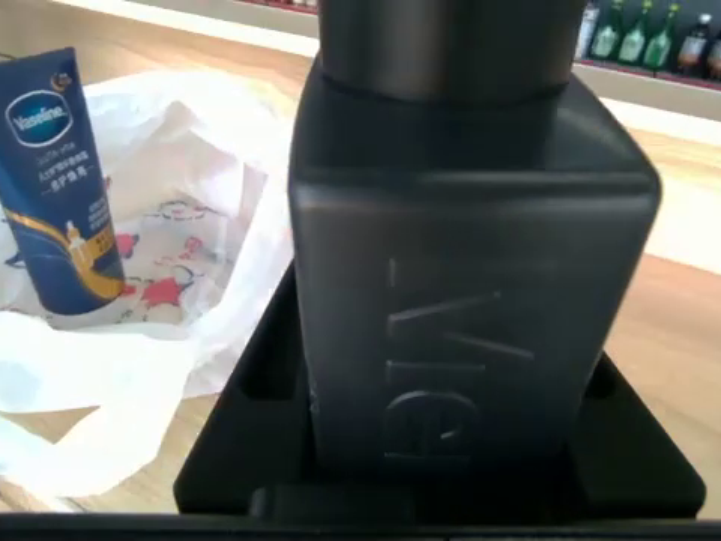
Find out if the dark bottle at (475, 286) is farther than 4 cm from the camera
yes
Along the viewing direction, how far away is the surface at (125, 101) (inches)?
about 15.7 in
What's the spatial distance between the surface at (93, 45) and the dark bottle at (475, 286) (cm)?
about 85.2 cm
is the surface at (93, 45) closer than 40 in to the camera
yes
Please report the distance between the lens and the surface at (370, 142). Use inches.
about 2.0 in
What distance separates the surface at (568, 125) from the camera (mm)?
about 54 mm
